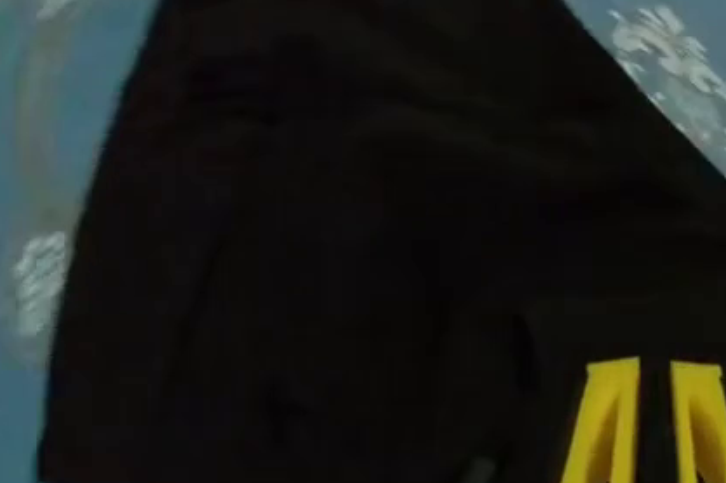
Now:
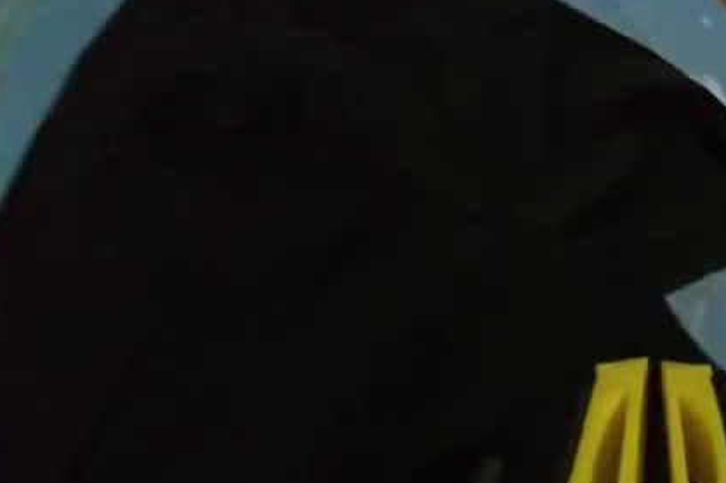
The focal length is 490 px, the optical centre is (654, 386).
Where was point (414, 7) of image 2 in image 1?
[400, 4]
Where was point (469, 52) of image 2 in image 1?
[453, 31]
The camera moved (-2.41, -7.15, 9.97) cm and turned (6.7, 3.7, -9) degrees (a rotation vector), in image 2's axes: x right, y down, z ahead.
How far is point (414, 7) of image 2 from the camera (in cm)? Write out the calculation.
In image 1: (400, 4)
Lens distortion: too large to triangulate
Estimated depth ≈ 33.6 cm
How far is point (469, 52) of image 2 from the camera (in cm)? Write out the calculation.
In image 1: (453, 31)
Lens distortion: too large to triangulate
Estimated depth ≈ 38.0 cm
